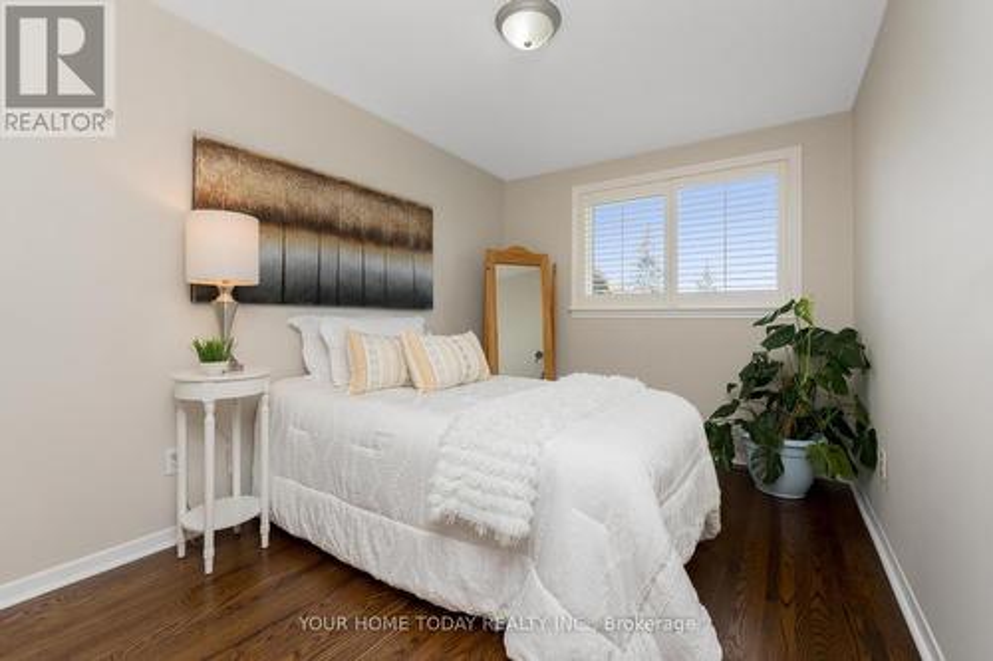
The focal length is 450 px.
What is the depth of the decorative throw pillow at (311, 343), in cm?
247.8
